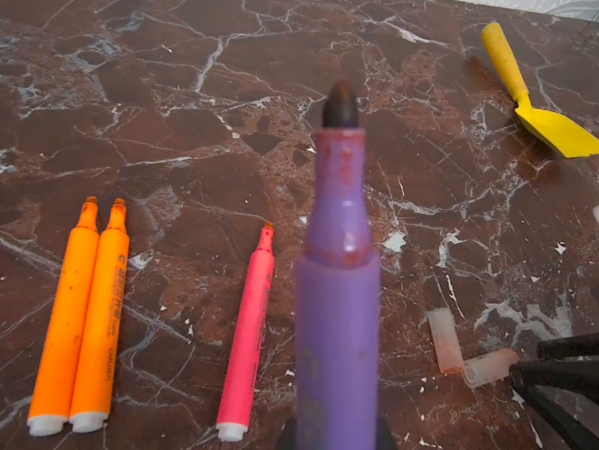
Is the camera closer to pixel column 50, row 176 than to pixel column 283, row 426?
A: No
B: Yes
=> A
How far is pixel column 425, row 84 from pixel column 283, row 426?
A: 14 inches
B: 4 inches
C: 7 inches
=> A
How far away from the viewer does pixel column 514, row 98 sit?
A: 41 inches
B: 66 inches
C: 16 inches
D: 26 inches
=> C
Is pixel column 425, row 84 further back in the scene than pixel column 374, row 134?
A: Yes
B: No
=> A
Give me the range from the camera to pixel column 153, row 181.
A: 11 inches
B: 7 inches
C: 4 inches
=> A
